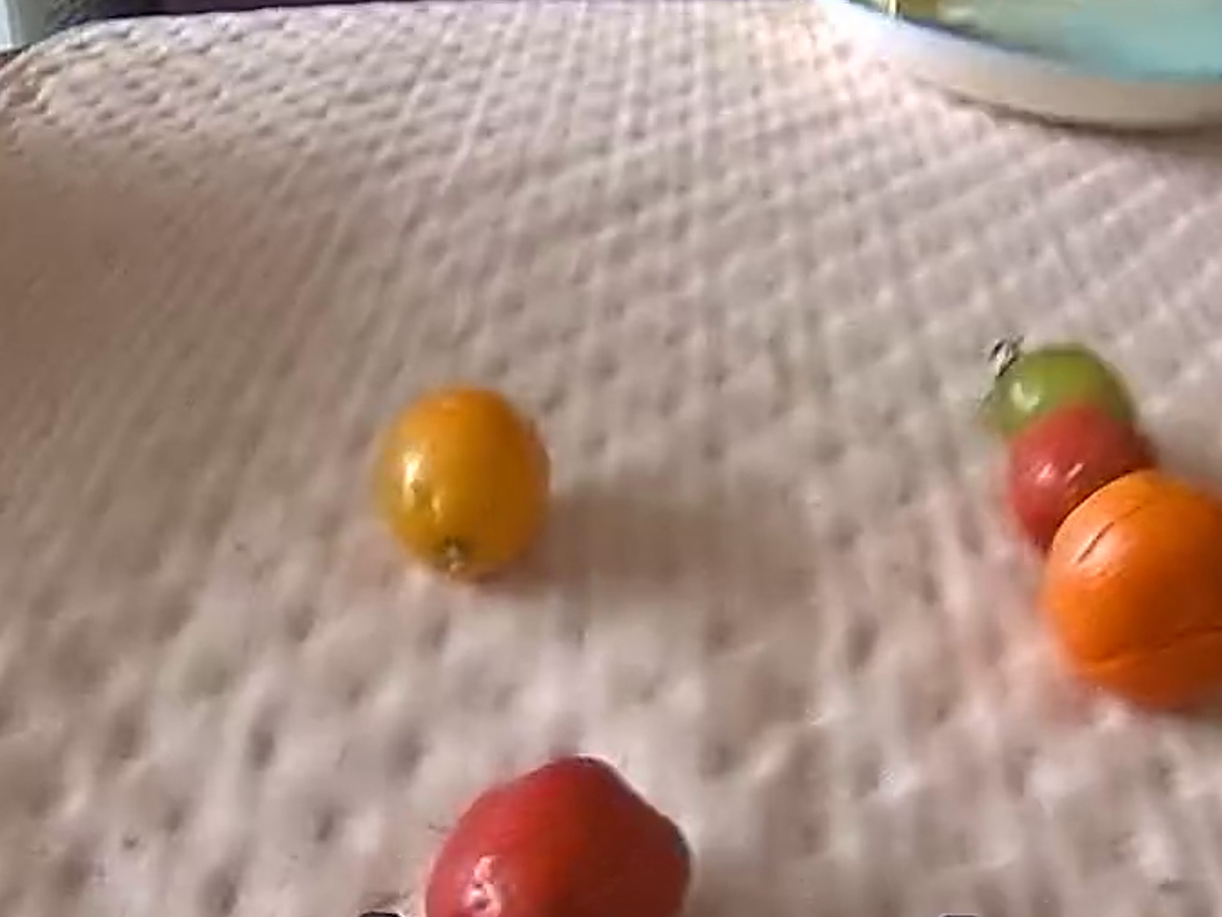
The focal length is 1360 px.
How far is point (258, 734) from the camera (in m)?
0.22
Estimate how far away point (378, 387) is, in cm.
30.1
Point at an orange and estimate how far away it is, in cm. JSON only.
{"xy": [1153, 576], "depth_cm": 21.1}
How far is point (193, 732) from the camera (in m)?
0.22
